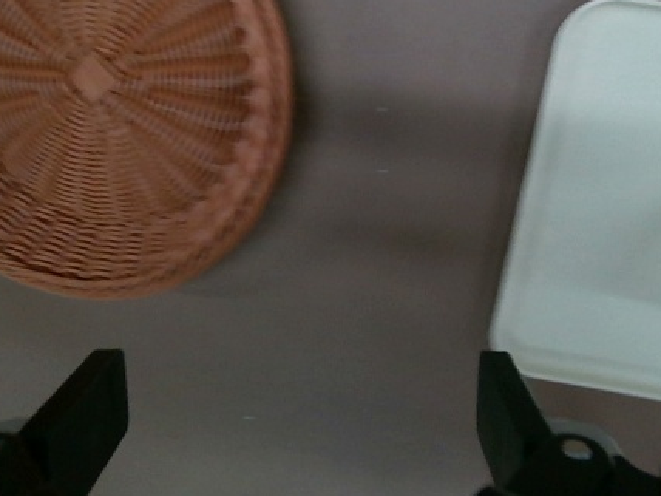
Seen from the wrist camera, the tray located at 626,254 is offset from the fingertips by 7.8 inches to the right.
Looking down the gripper's axis, the fingertips are behind the tray located at 626,254 by 9.2 inches.
